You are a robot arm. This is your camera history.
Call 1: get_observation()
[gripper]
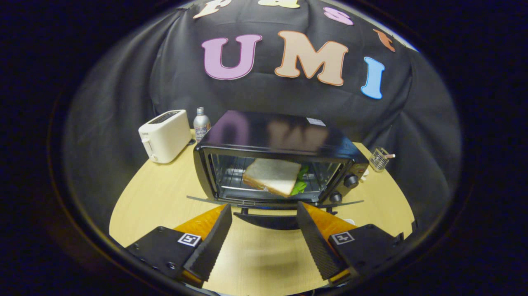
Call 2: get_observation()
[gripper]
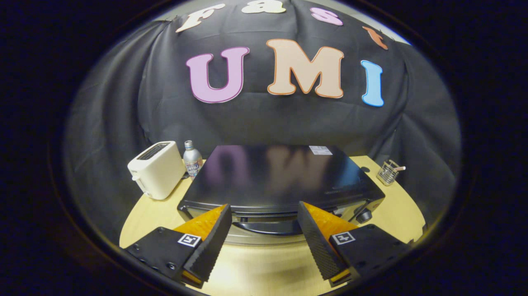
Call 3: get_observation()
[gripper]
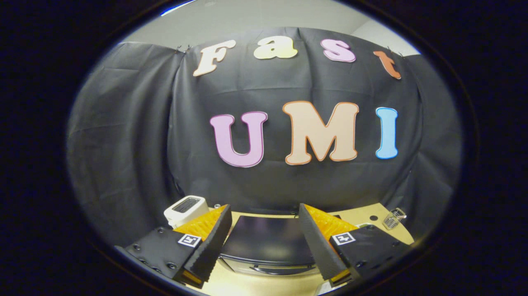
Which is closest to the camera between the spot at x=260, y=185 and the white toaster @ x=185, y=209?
the white toaster @ x=185, y=209
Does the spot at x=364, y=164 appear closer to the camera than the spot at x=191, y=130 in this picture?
yes
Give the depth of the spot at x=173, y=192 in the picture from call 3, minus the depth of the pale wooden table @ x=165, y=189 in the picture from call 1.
42.0 cm
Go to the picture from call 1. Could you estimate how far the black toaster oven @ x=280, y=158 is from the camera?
20.3 cm
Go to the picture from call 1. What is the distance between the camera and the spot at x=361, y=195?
35.8 cm
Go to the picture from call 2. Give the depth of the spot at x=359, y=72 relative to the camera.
42.6 cm
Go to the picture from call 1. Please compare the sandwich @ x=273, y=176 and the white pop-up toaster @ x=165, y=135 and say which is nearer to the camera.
the sandwich
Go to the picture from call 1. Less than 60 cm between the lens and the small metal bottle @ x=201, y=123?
yes
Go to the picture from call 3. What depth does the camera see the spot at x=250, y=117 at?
59.6 cm
